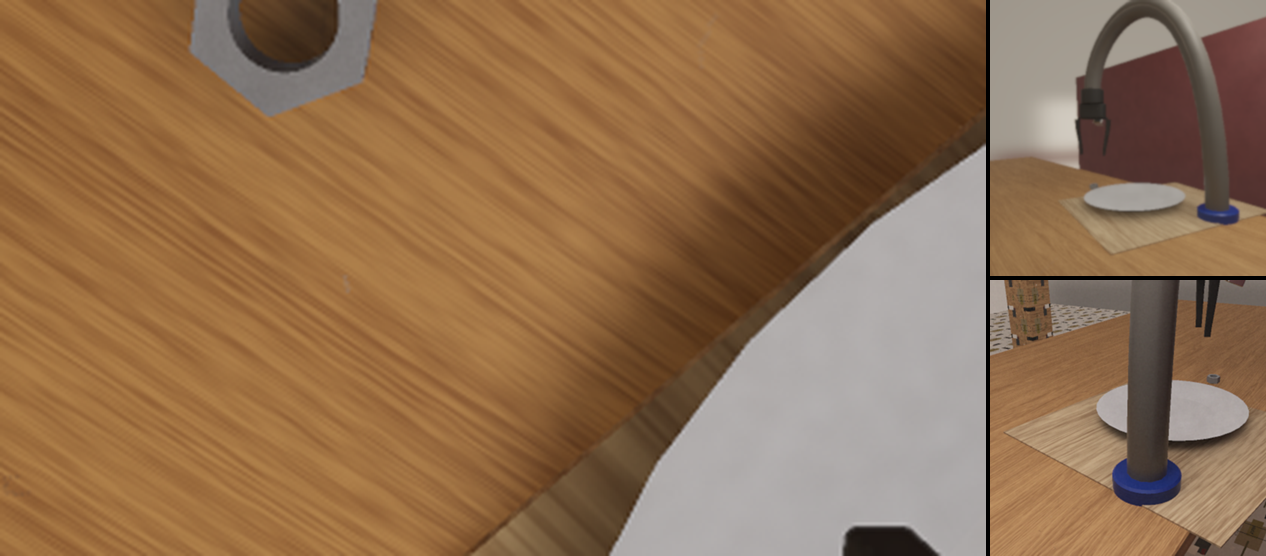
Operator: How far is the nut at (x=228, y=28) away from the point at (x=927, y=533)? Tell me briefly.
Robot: Approximately 0.139 meters.
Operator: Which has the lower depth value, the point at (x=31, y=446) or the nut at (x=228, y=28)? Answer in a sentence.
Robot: The nut at (x=228, y=28) is nearer.
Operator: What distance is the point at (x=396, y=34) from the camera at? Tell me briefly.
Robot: Somewhere near 0.206 meters.
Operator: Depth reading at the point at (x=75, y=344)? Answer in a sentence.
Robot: I'd estimate 0.217 meters.
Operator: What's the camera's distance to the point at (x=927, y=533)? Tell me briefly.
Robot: Somewhere near 0.224 meters.
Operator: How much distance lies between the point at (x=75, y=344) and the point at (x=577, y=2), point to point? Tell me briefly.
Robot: Estimated: 0.099 meters.
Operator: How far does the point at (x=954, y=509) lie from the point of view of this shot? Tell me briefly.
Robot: Approximately 0.223 meters.
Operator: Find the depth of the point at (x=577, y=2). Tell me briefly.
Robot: 0.207 meters from the camera.
